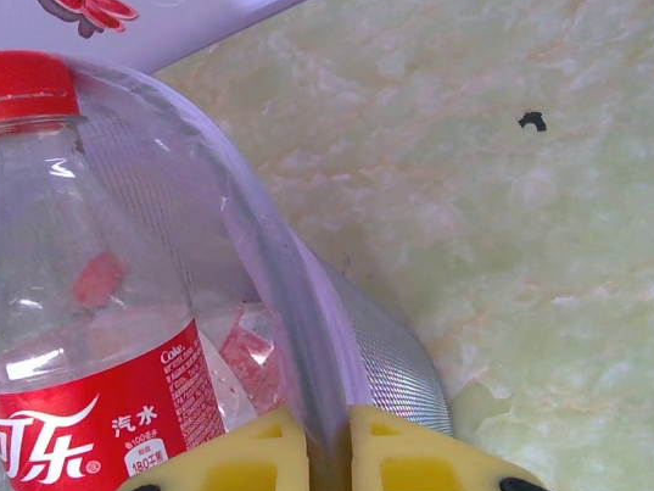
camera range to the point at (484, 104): 39.1 centimeters
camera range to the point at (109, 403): 12.1 centimeters
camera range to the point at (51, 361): 12.1 centimeters
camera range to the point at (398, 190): 39.8 centimeters
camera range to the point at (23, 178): 13.1 centimeters
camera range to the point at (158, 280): 13.8 centimeters
